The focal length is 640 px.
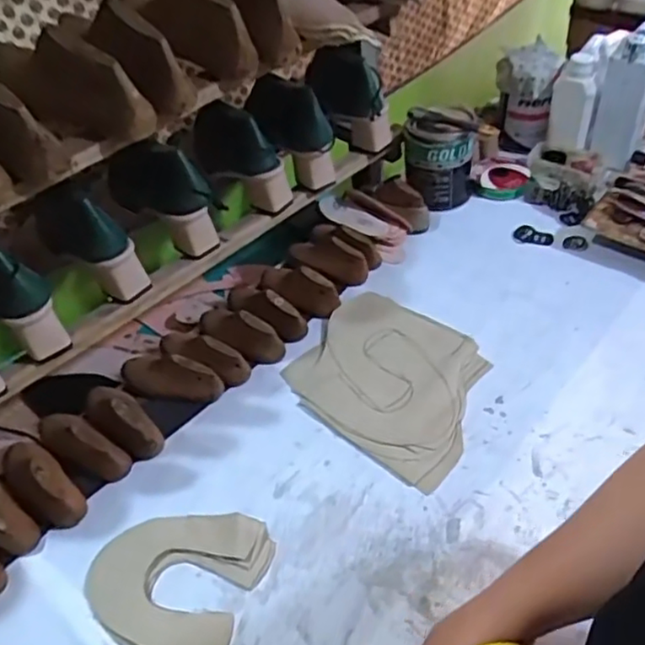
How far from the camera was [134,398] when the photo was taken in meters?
0.836

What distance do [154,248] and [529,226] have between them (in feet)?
2.278

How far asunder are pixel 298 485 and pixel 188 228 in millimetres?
357

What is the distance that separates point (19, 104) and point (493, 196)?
712mm

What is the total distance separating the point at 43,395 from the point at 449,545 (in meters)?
0.691

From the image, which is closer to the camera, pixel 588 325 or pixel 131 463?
pixel 131 463

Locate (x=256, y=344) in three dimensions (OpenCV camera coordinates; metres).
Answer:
(-0.083, 0.031, 0.852)

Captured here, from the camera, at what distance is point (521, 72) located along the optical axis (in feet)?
3.467

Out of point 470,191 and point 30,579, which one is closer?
point 30,579

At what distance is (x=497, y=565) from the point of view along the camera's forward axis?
0.621 metres

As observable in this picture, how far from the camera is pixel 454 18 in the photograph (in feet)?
5.055

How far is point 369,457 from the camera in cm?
73.5

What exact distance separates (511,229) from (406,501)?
1.701 ft

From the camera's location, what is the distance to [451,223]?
1.048 m

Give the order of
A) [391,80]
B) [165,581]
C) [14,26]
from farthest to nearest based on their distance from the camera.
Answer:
1. [391,80]
2. [14,26]
3. [165,581]

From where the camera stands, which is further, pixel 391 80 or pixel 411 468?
pixel 391 80

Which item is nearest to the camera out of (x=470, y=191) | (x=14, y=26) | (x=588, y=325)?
(x=588, y=325)

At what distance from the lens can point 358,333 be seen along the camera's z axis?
0.866 meters

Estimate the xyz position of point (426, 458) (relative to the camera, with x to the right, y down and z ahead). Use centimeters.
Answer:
(12.1, 15.9, 72.3)

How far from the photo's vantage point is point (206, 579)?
0.653 metres

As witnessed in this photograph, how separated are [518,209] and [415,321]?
0.317 metres

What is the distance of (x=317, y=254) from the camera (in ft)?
3.147

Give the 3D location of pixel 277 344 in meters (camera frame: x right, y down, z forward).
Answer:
(-0.056, 0.031, 0.854)
